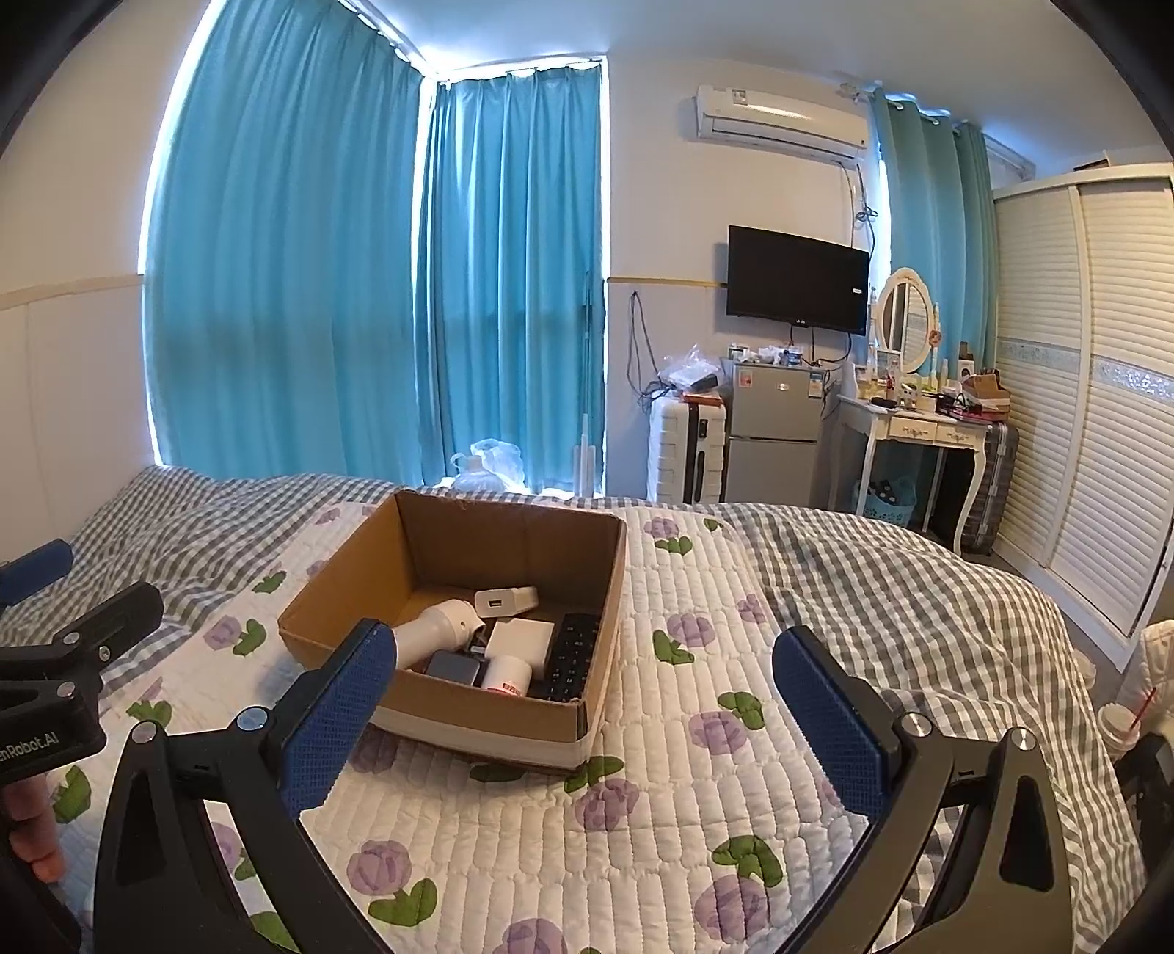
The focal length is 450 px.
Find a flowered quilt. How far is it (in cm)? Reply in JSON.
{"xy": [662, 807], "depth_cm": 23.3}
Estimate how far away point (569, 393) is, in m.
2.229
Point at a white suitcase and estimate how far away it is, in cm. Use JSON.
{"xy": [687, 451], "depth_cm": 174.6}
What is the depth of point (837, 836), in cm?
17.6
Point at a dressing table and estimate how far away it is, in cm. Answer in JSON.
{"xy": [918, 434], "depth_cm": 152.9}
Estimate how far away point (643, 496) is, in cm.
226.3
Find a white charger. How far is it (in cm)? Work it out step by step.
Location: (501, 602)
Edge pixels: (473, 606), (538, 601)
Size in the image = sqrt((538 - 473)**2 + (606 - 601)**2) = 65 px
Actual size ~ 5.7 cm
Depth = focal length * actual size / size in the image = 450 * 5.7 / 65 = 39.5 cm
